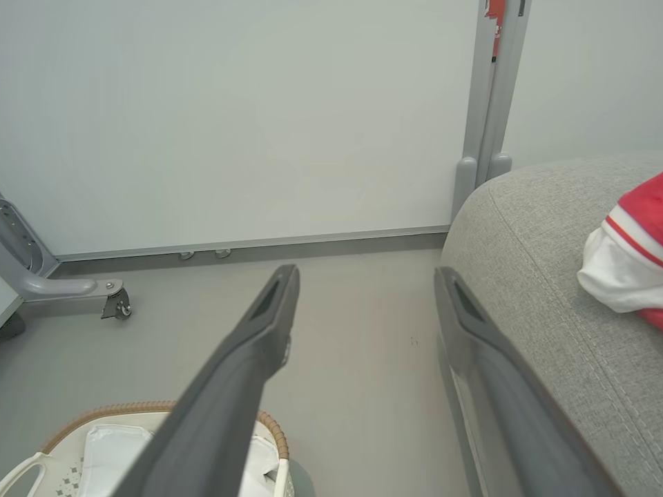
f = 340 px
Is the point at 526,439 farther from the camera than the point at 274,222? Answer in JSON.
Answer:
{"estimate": false}
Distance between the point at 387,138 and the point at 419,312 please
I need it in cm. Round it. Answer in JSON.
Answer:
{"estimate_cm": 34}
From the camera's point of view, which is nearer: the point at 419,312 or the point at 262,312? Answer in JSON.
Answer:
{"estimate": "point at 262,312"}
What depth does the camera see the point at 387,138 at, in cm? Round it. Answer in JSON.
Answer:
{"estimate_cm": 63}
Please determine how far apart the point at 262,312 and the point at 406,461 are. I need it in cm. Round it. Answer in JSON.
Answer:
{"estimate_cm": 48}
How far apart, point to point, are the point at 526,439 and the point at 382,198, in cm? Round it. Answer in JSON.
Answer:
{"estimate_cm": 67}
